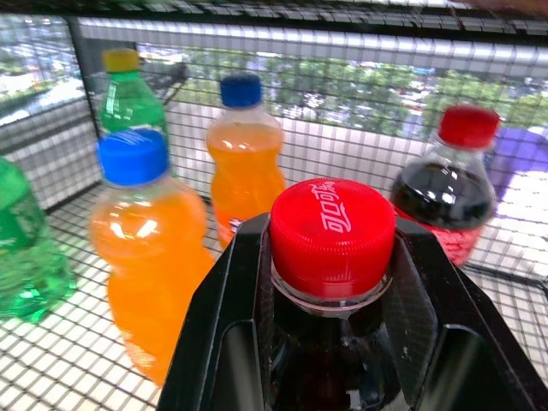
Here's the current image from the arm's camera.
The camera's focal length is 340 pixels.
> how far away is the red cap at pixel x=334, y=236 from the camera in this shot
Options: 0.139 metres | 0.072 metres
0.072 metres
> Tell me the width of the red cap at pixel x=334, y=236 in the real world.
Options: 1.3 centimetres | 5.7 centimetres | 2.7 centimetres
2.7 centimetres
